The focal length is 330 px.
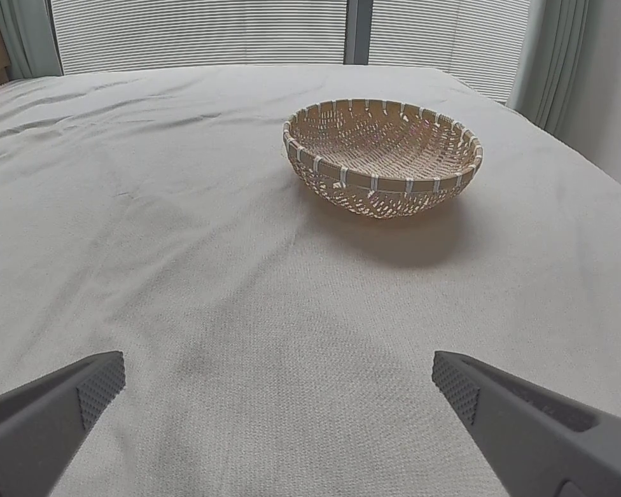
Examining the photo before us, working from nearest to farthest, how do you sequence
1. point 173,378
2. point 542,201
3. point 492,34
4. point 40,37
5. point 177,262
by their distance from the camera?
point 173,378
point 177,262
point 542,201
point 40,37
point 492,34

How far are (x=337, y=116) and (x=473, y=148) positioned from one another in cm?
23.1

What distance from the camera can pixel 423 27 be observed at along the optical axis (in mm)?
1219

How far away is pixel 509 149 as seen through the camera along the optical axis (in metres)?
0.617

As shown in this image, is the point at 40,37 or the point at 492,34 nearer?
the point at 40,37

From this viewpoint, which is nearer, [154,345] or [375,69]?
[154,345]

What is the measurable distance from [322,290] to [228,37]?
1.384m

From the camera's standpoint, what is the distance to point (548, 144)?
65.9cm

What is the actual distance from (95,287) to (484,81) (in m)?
1.774

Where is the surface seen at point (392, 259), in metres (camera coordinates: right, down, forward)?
(0.089, 0.013, 0.358)

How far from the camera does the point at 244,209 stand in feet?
1.363

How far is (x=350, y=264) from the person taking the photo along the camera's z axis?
349mm

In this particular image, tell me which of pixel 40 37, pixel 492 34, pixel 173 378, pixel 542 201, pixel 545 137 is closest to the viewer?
pixel 173 378

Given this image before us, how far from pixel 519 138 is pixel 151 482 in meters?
0.870

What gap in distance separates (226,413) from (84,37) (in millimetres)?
1702

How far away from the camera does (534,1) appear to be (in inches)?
41.37

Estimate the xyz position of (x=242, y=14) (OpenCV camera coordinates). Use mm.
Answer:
(-284, -1006, 1181)

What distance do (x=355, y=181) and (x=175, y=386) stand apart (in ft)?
0.855

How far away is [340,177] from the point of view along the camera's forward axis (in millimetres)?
355

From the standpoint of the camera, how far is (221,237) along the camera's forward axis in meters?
0.370

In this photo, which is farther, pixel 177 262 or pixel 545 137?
pixel 545 137

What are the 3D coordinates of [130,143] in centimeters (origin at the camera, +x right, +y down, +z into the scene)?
(-34.7, -19.4, 55.2)

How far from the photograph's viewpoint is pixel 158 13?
1.112m
